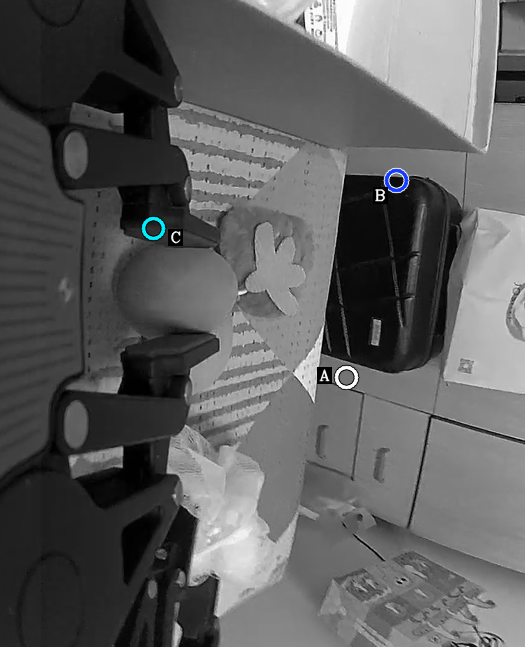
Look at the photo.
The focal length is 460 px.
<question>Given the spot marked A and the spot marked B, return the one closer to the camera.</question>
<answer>Going with the spot marked B.</answer>
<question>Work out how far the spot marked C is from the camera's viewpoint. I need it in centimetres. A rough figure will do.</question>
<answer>That's 11cm.</answer>
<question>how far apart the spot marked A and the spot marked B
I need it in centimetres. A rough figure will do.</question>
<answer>I get 56cm.</answer>
